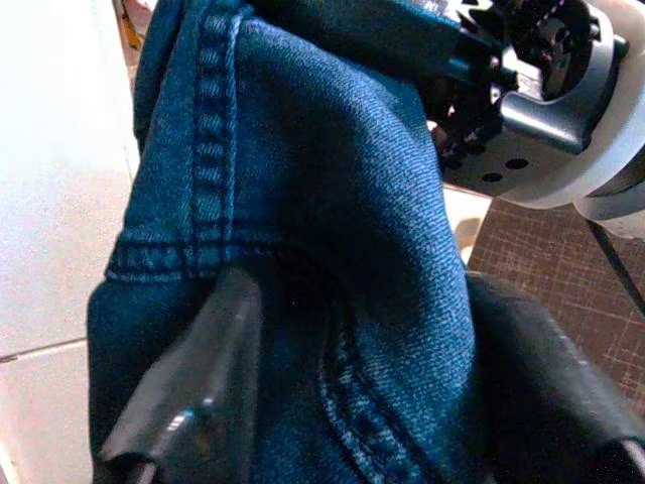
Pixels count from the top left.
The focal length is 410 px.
Q1. I want to know how far the spot at pixel column 445, row 269 is from the camera. No need to be exact. Use a full sentence.
A1. The z-distance from the camera to the spot at pixel column 445, row 269 is 7 cm.

Q2. For this image, determine the depth of the spot at pixel column 520, row 333. No need to be exact. Use a full sentence.
A2. From the lens, the spot at pixel column 520, row 333 is about 7 cm away.

Q3. What's the z-distance of the spot at pixel column 145, row 282 from the camera? No need to be exact. Use a full sentence.
A3. Looking through the camera, the spot at pixel column 145, row 282 is about 9 cm away.

Q4. The spot at pixel column 52, row 206 and the spot at pixel column 436, row 436: which one is nearer to the camera? Use a full sentence.
A4. Checking the spot at pixel column 52, row 206 against the spot at pixel column 436, row 436, the one with less depth is the spot at pixel column 436, row 436.

